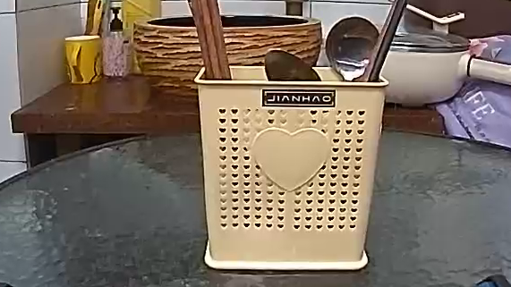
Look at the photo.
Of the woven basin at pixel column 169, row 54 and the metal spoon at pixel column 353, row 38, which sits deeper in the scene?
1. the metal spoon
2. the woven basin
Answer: 2. the woven basin
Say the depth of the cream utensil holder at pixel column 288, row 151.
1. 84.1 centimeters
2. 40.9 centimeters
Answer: 2. 40.9 centimeters
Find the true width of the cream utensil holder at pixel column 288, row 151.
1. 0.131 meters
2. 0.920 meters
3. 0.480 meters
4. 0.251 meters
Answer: 1. 0.131 meters
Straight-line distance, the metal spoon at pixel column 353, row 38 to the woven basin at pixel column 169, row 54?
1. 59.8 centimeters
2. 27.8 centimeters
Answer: 1. 59.8 centimeters
